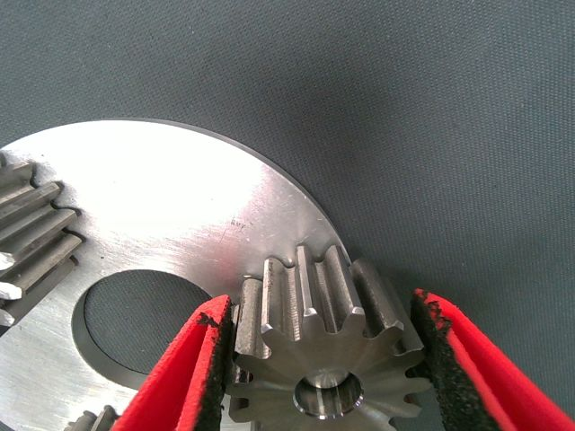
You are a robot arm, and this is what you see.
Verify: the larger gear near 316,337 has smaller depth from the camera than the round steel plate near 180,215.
Yes
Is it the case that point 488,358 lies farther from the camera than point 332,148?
No
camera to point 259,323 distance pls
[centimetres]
Depth: 8.4 centimeters.
